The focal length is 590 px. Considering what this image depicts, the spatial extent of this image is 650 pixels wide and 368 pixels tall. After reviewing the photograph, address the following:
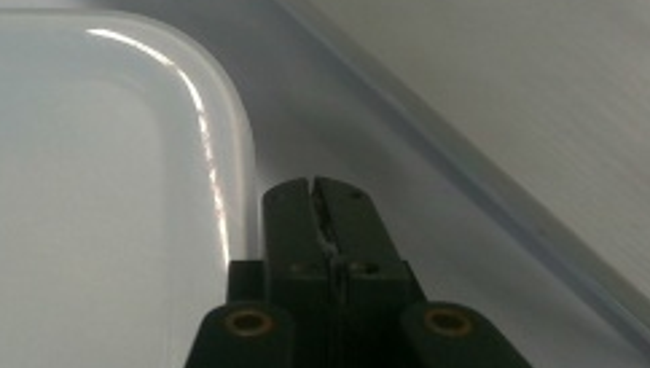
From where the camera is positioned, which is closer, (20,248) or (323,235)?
(323,235)

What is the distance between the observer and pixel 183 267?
16.1cm

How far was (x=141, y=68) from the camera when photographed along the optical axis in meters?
0.177

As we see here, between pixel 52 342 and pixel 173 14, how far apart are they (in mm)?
108

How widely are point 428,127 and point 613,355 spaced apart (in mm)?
78

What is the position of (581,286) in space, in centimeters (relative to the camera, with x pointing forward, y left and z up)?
(16.6, -6.9, -2.8)

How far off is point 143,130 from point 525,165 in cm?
10.9

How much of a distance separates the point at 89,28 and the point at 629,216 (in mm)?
165

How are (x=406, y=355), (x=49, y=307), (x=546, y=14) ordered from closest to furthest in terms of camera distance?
(x=406, y=355) < (x=49, y=307) < (x=546, y=14)

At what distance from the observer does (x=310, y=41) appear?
18.9 cm

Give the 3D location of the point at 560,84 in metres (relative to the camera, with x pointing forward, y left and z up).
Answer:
(0.173, -0.066, 0.028)

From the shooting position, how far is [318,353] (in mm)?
79

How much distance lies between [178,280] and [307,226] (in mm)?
79

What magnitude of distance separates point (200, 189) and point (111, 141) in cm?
3.1

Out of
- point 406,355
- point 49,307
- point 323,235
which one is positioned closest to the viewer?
point 406,355

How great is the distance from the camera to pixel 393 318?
0.078 metres

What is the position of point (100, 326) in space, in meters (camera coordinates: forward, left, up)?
(0.153, 0.061, -0.039)

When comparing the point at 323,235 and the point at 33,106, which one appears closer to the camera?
the point at 323,235

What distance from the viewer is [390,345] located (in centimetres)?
7.6

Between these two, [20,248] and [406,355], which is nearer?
[406,355]

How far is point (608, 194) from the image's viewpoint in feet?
0.535

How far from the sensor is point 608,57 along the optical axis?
178mm

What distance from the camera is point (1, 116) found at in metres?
0.168
